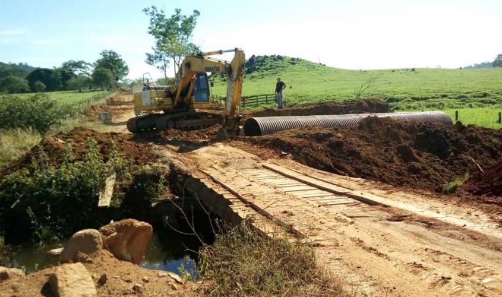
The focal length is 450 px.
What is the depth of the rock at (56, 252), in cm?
640.2
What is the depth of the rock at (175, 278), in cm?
550.8
